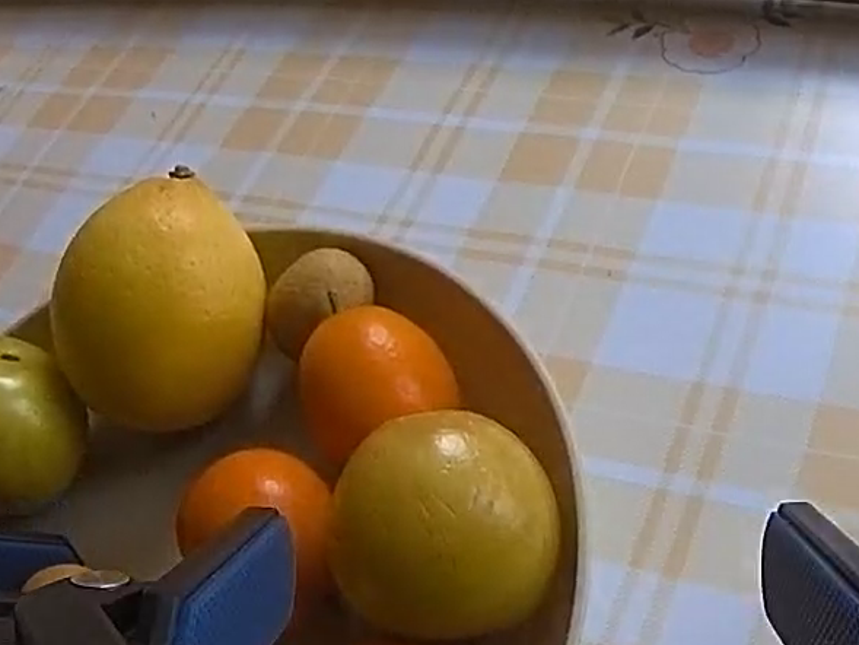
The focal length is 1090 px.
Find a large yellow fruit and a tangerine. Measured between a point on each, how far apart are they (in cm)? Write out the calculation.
Large yellow fruit: pixel (161, 280), depth ~ 24.5 cm
Tangerine: pixel (372, 367), depth ~ 23.8 cm
Offset in the image plane ~ 5.5 cm
Depth offset = 24.5 - 23.8 = 0.7 cm
Straight-line distance = sqrt(offset in the image plane**2 + depth offset**2) = sqrt(5.5**2 + 0.7**2) = 5.5 cm
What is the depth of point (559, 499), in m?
0.216
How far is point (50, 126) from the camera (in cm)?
39.8
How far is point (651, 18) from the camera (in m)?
0.351
